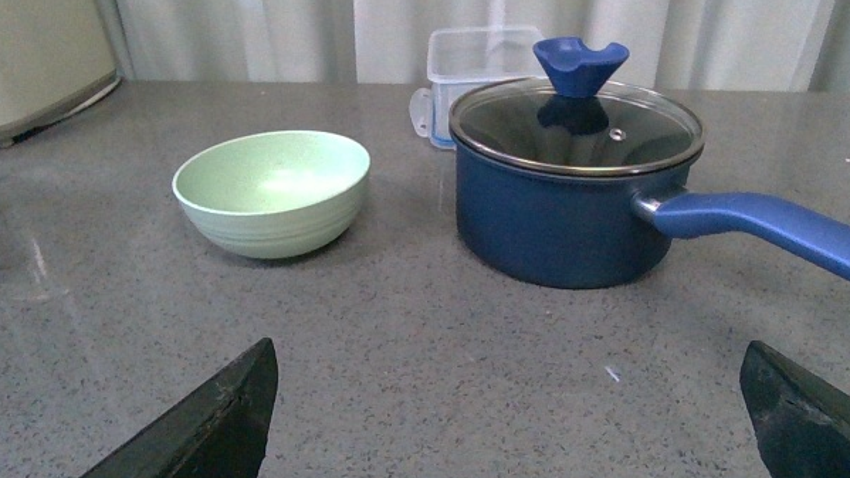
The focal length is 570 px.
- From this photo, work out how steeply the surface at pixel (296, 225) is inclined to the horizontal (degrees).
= 78
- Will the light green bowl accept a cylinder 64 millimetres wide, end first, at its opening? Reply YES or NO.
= YES
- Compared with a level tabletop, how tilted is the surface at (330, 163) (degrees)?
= 71
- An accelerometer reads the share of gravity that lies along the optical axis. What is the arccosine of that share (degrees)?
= 58
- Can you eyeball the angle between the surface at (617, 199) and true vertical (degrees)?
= 2
